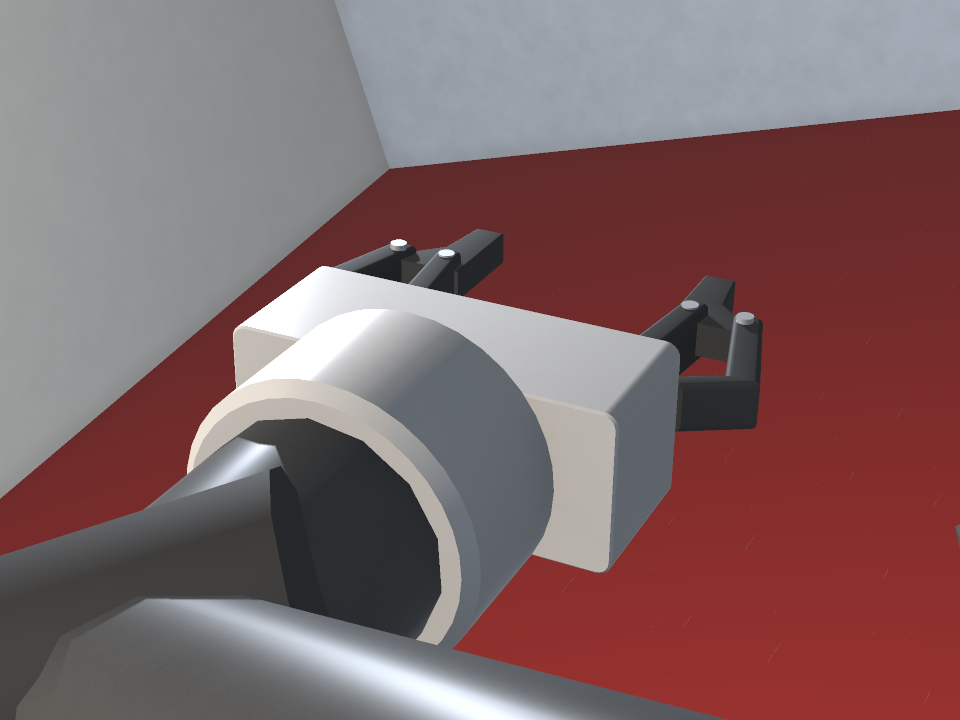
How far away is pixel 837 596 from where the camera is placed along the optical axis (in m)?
2.063

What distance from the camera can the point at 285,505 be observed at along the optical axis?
12.33 inches

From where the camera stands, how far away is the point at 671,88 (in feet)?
11.833

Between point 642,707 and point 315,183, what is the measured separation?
143.82 inches

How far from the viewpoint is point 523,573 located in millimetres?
2308

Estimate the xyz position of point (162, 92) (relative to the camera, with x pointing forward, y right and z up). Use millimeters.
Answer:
(3388, -615, 518)

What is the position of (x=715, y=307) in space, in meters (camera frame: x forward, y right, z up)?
(0.462, 0.062, 0.014)

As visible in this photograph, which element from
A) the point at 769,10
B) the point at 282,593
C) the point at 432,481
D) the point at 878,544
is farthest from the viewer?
the point at 769,10

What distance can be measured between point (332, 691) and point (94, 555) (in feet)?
0.304

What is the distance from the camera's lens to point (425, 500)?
0.353 m

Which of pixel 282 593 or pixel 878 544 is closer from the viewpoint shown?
pixel 282 593

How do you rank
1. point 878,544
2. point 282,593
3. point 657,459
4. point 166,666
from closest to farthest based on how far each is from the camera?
point 166,666
point 282,593
point 657,459
point 878,544

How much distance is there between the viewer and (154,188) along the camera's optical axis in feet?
11.027

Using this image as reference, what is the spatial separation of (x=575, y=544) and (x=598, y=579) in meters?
1.867

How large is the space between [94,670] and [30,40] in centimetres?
298.8

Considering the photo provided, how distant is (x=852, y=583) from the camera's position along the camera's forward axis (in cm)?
207.8

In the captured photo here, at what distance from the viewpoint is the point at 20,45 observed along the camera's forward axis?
3.077 metres

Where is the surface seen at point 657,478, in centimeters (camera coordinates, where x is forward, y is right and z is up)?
(41.3, 4.2, -2.8)

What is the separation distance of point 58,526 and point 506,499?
101.60 inches

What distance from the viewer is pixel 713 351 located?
0.455 m

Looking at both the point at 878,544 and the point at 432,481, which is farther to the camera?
the point at 878,544

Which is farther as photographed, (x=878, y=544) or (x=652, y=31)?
(x=652, y=31)

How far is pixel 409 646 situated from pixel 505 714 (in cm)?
4.1
